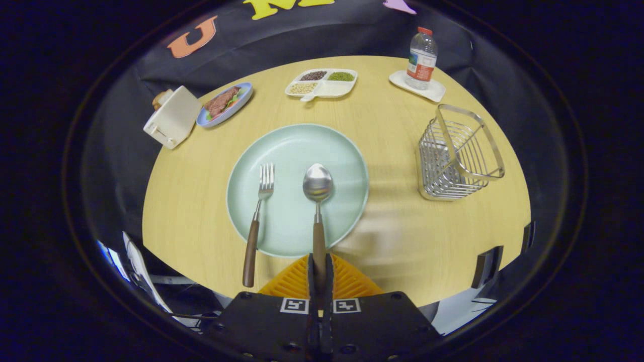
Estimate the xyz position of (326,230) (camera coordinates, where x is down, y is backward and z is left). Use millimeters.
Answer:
(61, -184, 0)

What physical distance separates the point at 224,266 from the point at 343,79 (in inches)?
19.85

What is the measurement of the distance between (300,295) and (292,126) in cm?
24.2

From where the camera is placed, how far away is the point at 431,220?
17.3 centimetres

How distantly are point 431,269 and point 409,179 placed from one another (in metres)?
0.145

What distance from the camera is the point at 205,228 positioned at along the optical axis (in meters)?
0.216

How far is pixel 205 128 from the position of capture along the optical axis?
33.9cm

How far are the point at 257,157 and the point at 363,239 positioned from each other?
20.6 centimetres

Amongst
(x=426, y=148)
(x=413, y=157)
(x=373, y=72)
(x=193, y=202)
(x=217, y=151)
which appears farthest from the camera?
(x=373, y=72)

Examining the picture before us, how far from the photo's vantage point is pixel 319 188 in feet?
0.638

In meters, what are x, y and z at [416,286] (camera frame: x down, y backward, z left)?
(0.147, -0.137, -0.113)

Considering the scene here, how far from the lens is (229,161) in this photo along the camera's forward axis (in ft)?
0.870

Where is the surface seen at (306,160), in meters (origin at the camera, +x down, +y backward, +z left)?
(-0.040, -0.230, 0.029)

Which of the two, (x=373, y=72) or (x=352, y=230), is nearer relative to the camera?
(x=352, y=230)

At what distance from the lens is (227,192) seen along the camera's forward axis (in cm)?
20.4

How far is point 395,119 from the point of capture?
25.0 cm

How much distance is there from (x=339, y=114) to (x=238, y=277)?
0.357 m

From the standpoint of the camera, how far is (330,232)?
0.594ft

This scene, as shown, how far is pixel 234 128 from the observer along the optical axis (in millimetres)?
307

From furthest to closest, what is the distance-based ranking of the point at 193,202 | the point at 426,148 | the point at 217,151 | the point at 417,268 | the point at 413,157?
the point at 217,151 → the point at 193,202 → the point at 413,157 → the point at 426,148 → the point at 417,268

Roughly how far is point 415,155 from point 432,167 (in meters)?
0.066

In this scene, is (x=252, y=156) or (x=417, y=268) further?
(x=252, y=156)

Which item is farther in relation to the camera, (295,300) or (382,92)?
(382,92)
